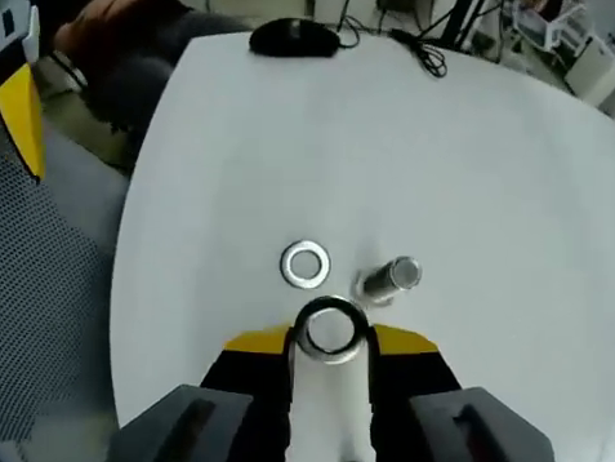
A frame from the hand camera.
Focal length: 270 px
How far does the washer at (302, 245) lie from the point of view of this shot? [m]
Around 0.202 m
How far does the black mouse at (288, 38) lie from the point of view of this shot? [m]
Around 0.284 m
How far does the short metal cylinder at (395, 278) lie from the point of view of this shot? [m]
Around 0.131 m
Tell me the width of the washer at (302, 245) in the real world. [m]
Around 0.035 m
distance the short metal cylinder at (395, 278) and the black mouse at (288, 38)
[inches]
Around 11.5 in
